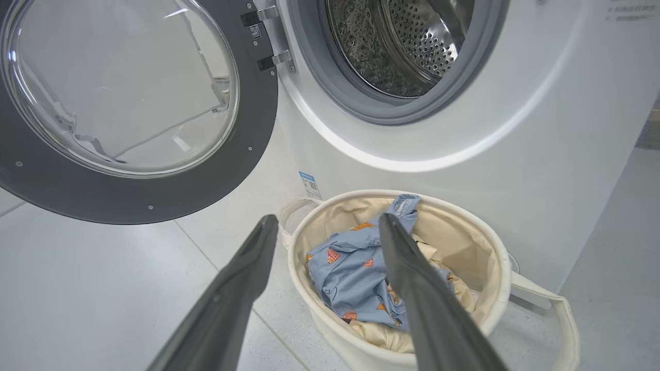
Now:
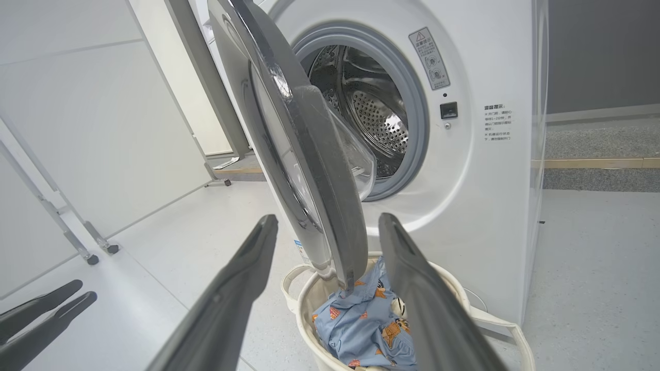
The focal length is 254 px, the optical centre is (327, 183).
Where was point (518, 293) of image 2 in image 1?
[569, 259]
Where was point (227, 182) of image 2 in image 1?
hidden
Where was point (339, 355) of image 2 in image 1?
[333, 304]
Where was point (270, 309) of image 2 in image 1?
hidden
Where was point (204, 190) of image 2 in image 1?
[213, 114]
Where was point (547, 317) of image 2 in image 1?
[582, 287]
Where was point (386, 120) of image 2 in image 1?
[429, 31]
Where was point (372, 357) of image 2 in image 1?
[372, 312]
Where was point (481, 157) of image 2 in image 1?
[586, 58]
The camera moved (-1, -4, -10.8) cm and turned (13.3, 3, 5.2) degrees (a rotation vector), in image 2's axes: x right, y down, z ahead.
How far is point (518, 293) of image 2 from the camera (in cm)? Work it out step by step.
In image 1: (569, 259)
Lens distortion: too large to triangulate
Depth by eye ≈ 41.5 cm
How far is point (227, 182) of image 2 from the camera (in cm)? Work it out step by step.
In image 1: hidden, so can't triangulate
Depth by eye ≈ 214.6 cm
